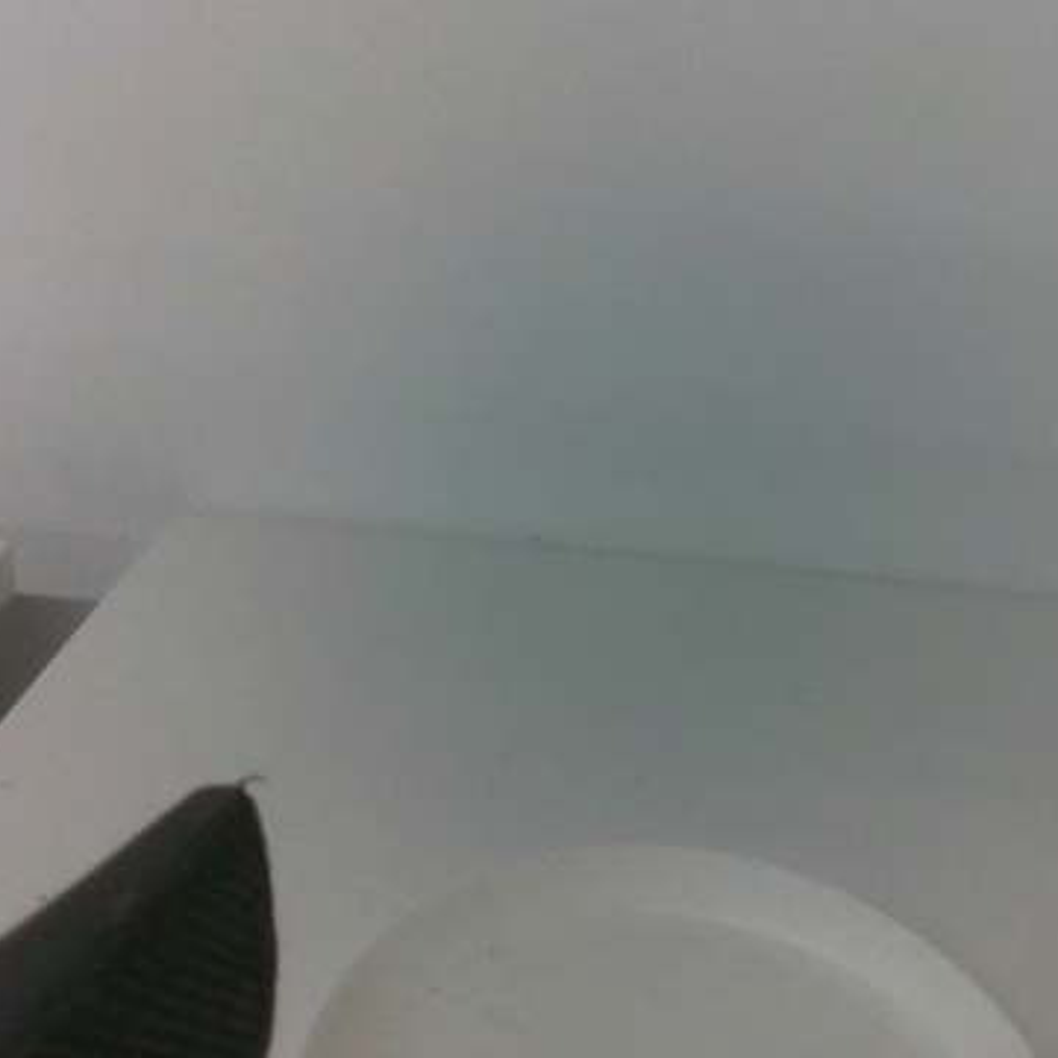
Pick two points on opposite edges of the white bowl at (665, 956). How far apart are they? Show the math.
Physical size ~ 16.7 cm
Opposite edges: (362, 952), (941, 952)
Size in the image = 941 - 362 = 579 px
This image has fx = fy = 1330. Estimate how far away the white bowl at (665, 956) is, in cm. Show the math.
Depth = focal length * physical size / size in the image = 1330 * 16.7 / 579 = 38.4 cm
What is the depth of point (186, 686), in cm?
51.1
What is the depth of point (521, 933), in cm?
39.7
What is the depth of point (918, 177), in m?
0.584
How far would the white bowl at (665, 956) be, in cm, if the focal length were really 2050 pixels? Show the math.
Depth = focal length * physical size / size in the image = 2050 * 16.7 / 579 = 59.1 cm
